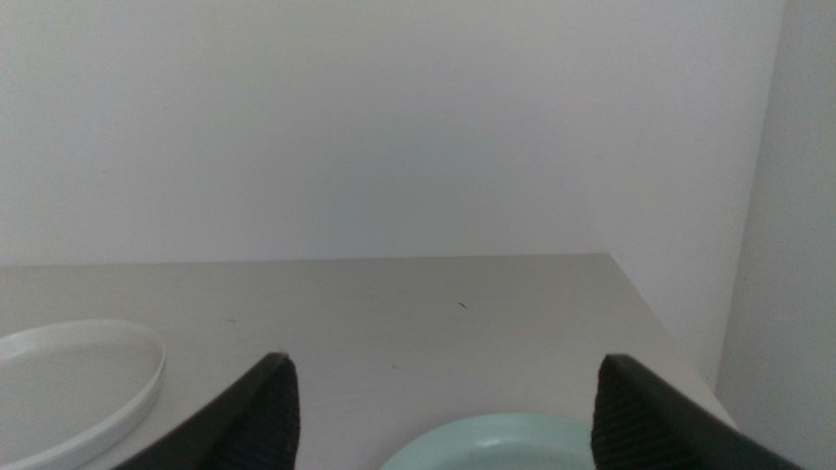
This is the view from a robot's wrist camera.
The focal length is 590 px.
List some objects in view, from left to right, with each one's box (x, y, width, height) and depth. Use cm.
white oval tray: [0, 320, 166, 150], 44.0 cm
light green plate: [381, 414, 213, 56], 36.5 cm

